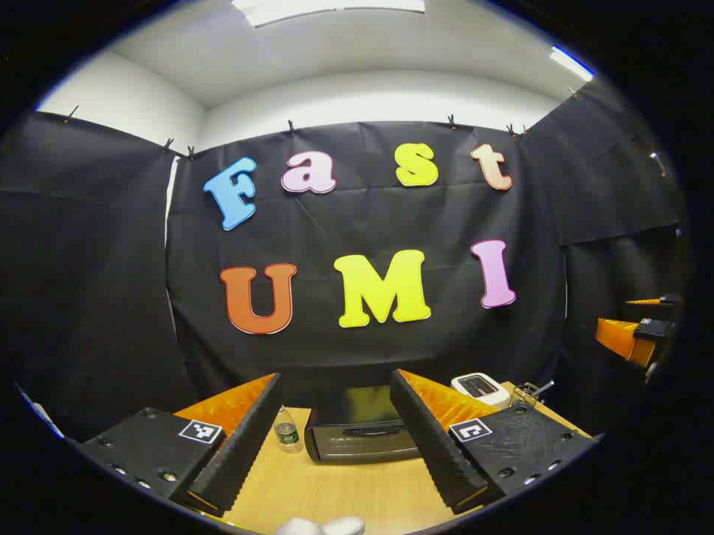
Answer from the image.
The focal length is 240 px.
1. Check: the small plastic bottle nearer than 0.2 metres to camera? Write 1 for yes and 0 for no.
0
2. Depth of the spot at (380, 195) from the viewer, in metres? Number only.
0.886
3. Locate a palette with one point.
Not in view
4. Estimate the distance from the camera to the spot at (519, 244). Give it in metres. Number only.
0.793
